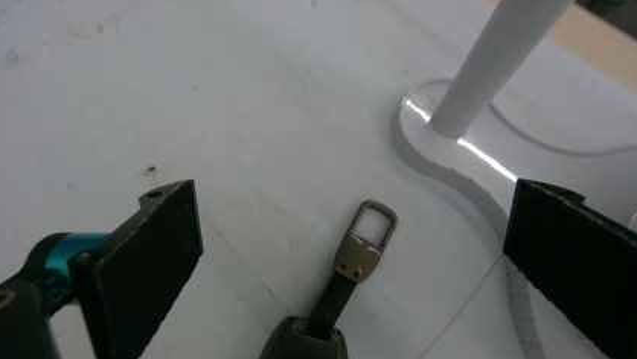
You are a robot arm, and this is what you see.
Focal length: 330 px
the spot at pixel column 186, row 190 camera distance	0.083 metres
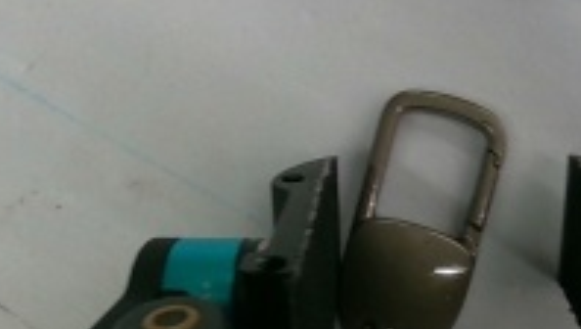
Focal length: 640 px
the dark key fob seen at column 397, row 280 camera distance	0.098 metres
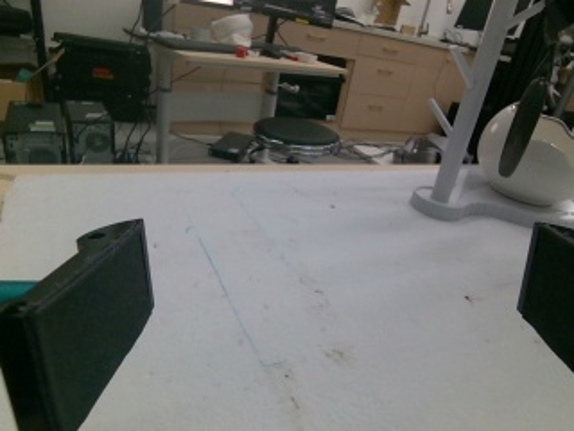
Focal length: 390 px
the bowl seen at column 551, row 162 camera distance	0.407 metres
